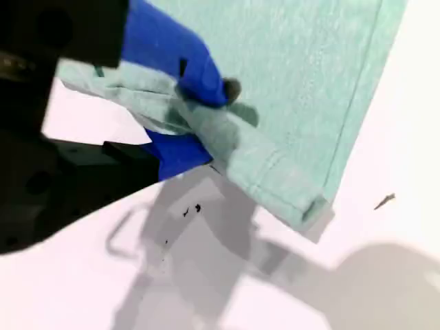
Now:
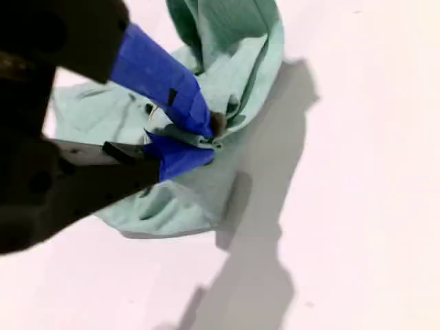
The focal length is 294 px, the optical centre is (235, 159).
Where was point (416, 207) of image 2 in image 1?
out of view
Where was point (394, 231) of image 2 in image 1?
out of view
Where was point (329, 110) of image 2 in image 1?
out of view
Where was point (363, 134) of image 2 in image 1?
out of view
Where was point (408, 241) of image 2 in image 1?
out of view
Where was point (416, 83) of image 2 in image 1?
out of view
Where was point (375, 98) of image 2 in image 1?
out of view
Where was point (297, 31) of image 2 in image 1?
out of view
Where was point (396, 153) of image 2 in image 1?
out of view
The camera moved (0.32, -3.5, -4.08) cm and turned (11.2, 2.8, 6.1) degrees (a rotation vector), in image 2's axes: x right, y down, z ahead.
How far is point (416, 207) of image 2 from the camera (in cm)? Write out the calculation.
Match in image 1: out of view, so can't triangulate
Depth: about 12.8 cm
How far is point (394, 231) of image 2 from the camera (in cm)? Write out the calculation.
Match in image 1: out of view, so can't triangulate
Depth: about 12.9 cm
